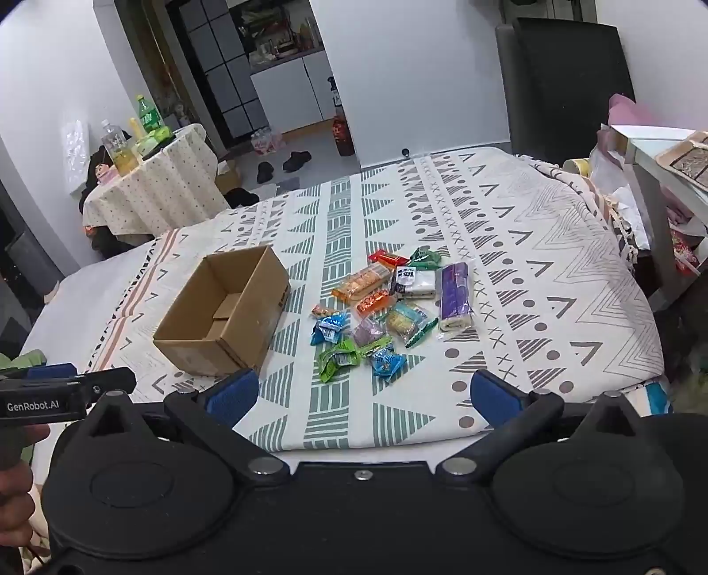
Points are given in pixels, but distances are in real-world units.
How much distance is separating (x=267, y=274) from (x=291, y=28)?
315.4 cm

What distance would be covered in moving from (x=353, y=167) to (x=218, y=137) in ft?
7.187

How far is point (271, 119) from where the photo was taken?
2.638 meters

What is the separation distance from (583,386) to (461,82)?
1.661 m

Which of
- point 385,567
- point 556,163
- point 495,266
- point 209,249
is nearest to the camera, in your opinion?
point 385,567

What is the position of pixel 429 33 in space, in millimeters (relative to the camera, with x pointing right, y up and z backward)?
(326, 1268, -1235)

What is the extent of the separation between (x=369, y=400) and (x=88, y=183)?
1.956 m

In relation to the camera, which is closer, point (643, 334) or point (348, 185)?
point (643, 334)

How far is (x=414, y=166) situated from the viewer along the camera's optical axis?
2.609 ft

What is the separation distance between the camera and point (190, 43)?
2328 millimetres

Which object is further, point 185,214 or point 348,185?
point 185,214

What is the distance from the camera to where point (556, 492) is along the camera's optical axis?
42 mm

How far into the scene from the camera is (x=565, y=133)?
0.642 m

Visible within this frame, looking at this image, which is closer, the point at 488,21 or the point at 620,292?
the point at 620,292

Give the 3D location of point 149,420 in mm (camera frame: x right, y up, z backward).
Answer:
(-61, -37, -75)

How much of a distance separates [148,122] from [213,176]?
383 millimetres

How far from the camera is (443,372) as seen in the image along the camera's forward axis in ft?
1.282

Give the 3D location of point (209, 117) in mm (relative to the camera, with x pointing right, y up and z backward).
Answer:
(-1679, 1895, -2963)

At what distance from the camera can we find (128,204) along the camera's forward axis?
95.0cm

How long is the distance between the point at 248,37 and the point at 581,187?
331.7cm

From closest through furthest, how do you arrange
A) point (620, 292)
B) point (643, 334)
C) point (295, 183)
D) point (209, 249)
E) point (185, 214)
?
point (643, 334), point (620, 292), point (209, 249), point (185, 214), point (295, 183)

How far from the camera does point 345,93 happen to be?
1481 mm

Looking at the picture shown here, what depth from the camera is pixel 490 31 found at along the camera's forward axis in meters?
1.195
